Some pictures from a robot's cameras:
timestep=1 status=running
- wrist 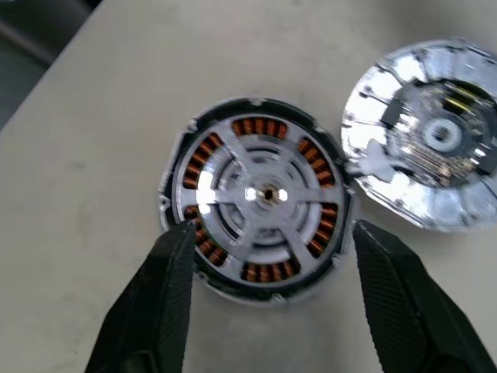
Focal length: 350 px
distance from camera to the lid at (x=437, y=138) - 13.4 centimeters
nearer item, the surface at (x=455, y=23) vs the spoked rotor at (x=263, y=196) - The spoked rotor at (x=263, y=196)
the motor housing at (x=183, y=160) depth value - 13.2 centimeters
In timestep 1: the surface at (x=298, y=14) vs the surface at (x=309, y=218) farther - The surface at (x=298, y=14)
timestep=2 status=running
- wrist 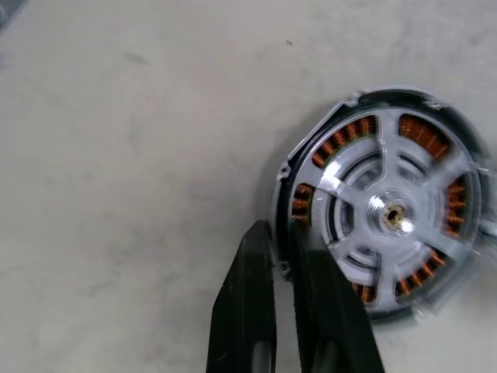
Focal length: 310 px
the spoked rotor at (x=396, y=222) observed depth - 10.4 centimeters
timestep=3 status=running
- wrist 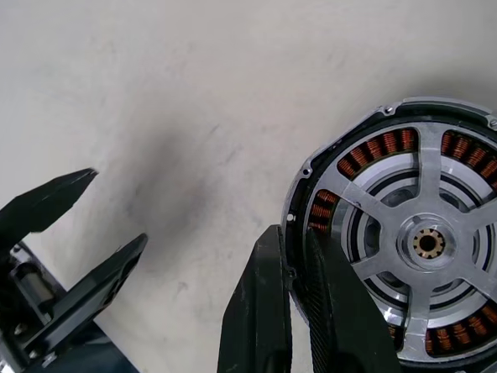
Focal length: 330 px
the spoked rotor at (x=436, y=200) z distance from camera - 8.9 centimeters
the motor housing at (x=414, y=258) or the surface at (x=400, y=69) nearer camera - The motor housing at (x=414, y=258)
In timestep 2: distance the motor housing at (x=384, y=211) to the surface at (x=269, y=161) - 4.3 centimeters
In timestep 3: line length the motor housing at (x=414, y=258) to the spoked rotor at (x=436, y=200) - 1.7 centimeters
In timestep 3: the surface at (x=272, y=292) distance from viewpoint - 7.0 centimeters
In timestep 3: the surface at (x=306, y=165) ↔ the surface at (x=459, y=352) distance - 6.5 centimeters
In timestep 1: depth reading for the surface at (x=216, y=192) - 13.4 centimeters
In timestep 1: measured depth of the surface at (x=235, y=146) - 13.6 centimeters
